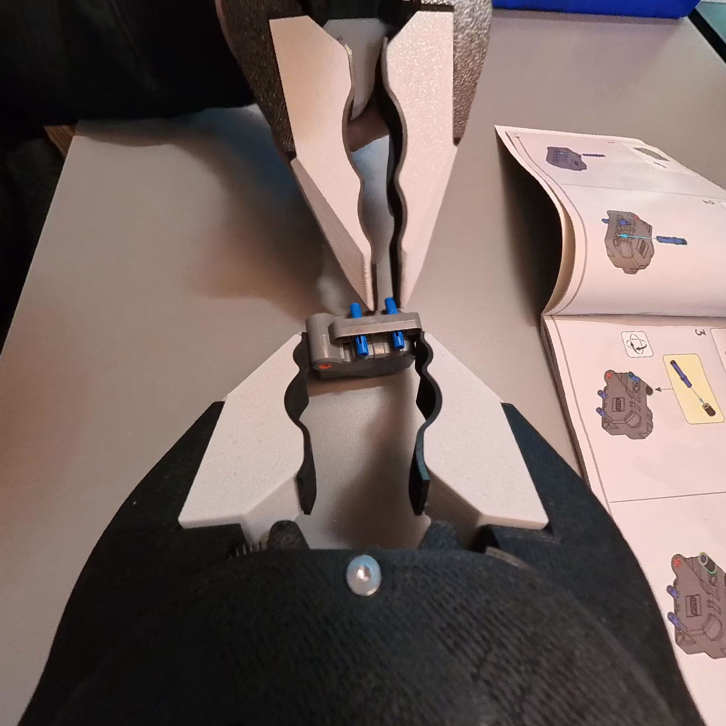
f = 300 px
Question: Which is farther out, the point at <21, 358> or the point at <725, 53>?
A. the point at <725, 53>
B. the point at <21, 358>
Answer: A

Question: From where this photo was taken, how far away is the point at <344, 435>?
A. 6.9 centimeters
B. 15.1 centimeters
Answer: B

Question: Quick sanity check: the point at <37, 207> more than 50 centimeters out from the camera?
A. Yes
B. No
Answer: B

Question: Looking at this photo, what's the depth of the point at <36, 227>?
A. 10.3 centimeters
B. 18.7 centimeters
Answer: B

Question: Which of the point at <698, 88> and the point at <456, 279> is at the greater distance from the camera?
A. the point at <698, 88>
B. the point at <456, 279>
Answer: A

